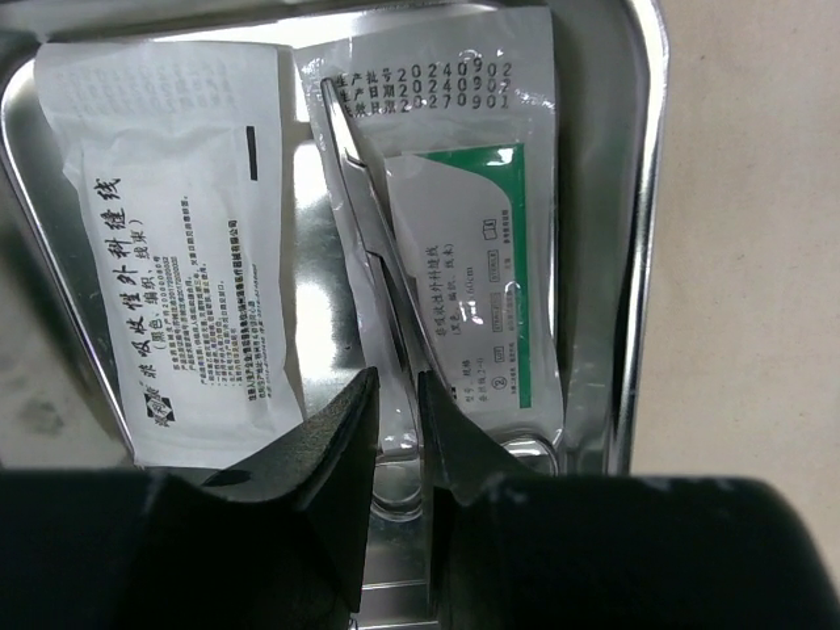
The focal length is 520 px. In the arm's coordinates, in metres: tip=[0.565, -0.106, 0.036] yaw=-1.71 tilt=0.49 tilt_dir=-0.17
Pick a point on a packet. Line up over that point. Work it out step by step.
Packet: at (167, 127)
Spot straight below the gripper: (400, 375)
Error right in the picture ≈ -0.054 m
Error up in the picture ≈ 0.069 m
Picture right, in the arm's axes = (cos(yaw), sin(yaw)) = (cos(-1.71), sin(-1.71)) = (-0.139, -0.990)
Picture up, in the arm's axes = (-sin(yaw), cos(yaw)) = (0.990, -0.139)
Move = error right * picture right + error up * picture up = -0.054 * (-0.139, -0.990) + 0.069 * (0.990, -0.139) = (0.076, 0.044) m
New position = tip + move = (0.565, -0.106) + (0.076, 0.044) = (0.641, -0.062) m
Length of the move = sqrt(0.076^2 + 0.044^2) = 0.088 m
Lined up before moving (within 0.02 m)? 0.088 >= 0.02, so no
